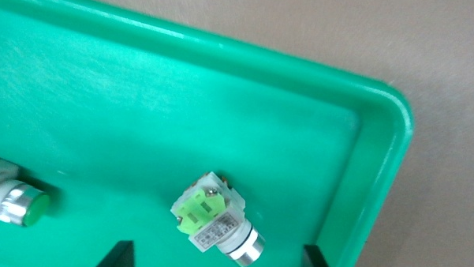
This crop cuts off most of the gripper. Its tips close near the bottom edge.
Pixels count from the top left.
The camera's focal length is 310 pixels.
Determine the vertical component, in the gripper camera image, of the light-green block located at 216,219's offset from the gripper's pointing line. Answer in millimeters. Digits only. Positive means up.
15
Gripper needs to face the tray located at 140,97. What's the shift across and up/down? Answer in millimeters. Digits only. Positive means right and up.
-53, 92
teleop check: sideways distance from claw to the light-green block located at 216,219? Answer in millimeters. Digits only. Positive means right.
-3
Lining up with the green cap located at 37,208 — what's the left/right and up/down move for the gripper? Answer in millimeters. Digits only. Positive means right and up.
-129, 16
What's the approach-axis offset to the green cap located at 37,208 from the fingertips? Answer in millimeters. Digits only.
48
